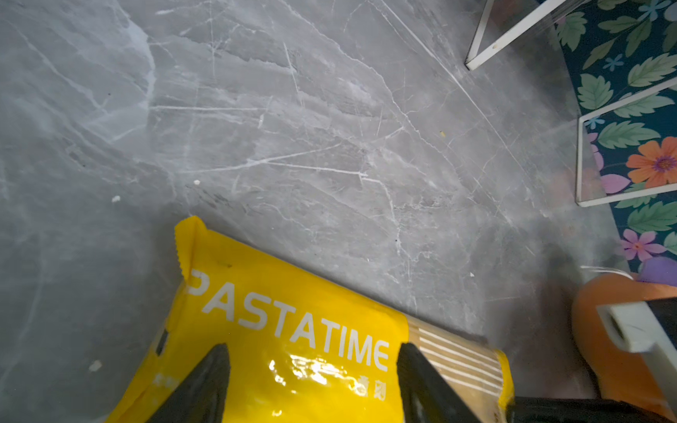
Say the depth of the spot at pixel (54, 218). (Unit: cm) 11.1 cm, roughly.
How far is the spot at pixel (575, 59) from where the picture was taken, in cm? I'd estimate 61.6 cm.
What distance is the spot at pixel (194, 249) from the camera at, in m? 0.128 m from the camera.
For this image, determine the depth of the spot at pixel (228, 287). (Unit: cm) 13.0 cm, roughly.
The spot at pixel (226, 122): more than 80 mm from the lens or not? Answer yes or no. yes
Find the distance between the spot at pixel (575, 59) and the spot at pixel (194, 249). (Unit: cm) They're about 83.5 cm apart.
